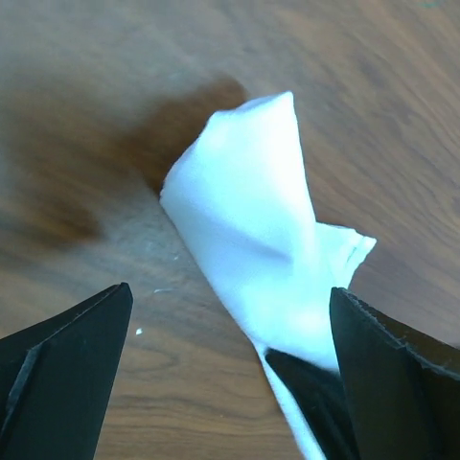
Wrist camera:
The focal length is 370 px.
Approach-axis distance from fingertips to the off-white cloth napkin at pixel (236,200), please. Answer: 0.032 metres
